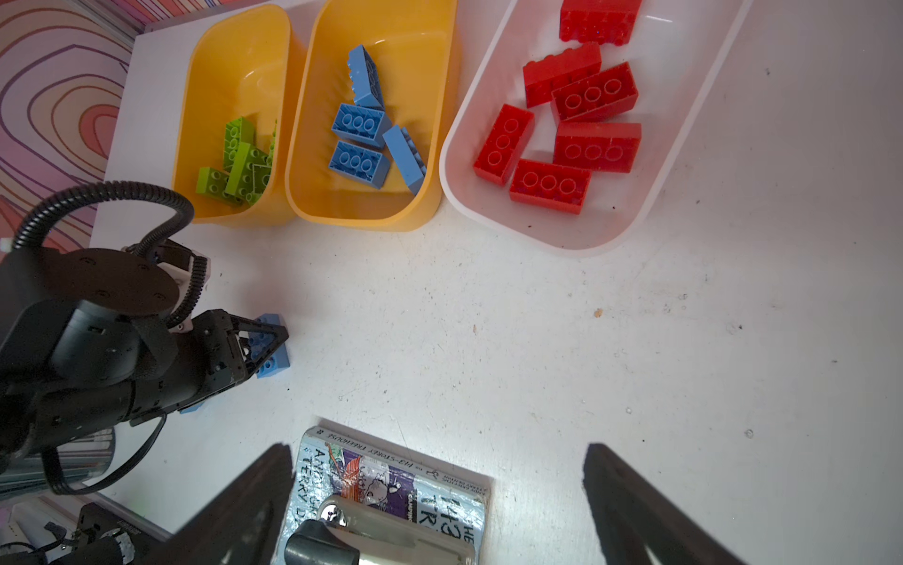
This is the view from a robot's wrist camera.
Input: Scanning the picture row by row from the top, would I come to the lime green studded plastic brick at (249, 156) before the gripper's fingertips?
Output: yes
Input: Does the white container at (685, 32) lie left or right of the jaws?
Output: right
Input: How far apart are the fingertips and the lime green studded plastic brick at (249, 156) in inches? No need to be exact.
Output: 17
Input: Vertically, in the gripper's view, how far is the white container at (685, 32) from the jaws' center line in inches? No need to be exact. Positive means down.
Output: -6
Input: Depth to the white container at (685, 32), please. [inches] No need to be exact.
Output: 11
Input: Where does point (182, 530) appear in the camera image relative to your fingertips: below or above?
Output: below
